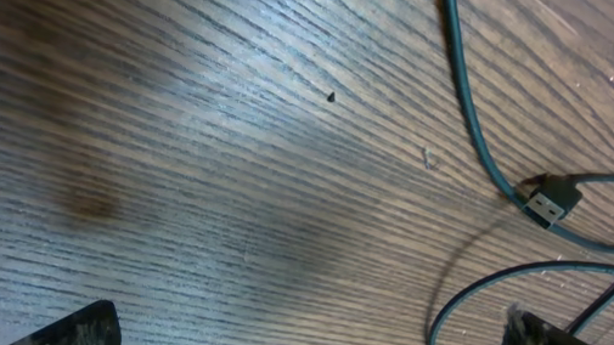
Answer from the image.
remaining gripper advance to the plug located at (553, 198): 7.1 cm
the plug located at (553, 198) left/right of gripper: right
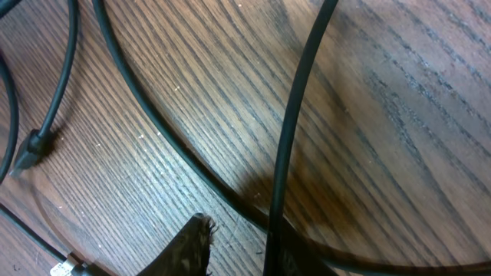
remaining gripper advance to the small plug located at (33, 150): 4.5 cm
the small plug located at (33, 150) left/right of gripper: left
